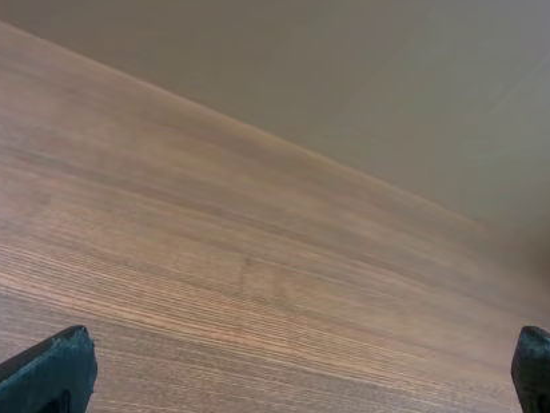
| the surface at 354,325 or the surface at 34,214 nearer camera | surface at 34,214 |
| distance the surface at 354,325 to the surface at 62,258 (metres) | 0.237 |
| sensor-to-surface at 54,329 distance (metres) | 0.265 |
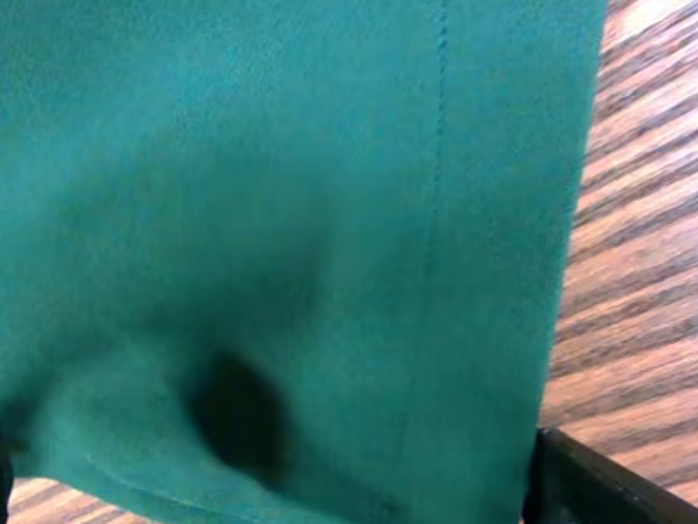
| distance the surface at 651,55 to the surface at 159,427 (metres) | 0.110 |
| sensor-to-surface at 159,427 distance (metres) | 0.118 |
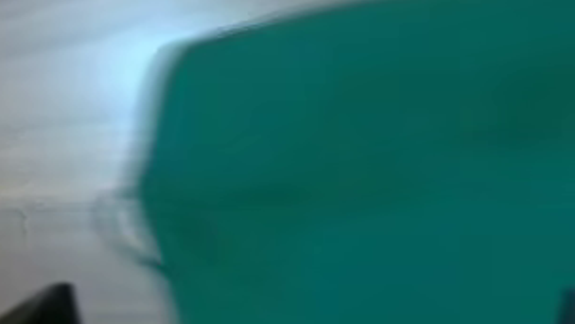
| distance the surface at 437,6 to the surface at 481,241 (metres) | 0.121 |
| sensor-to-surface at 470,285 distance (metres) | 0.309 |
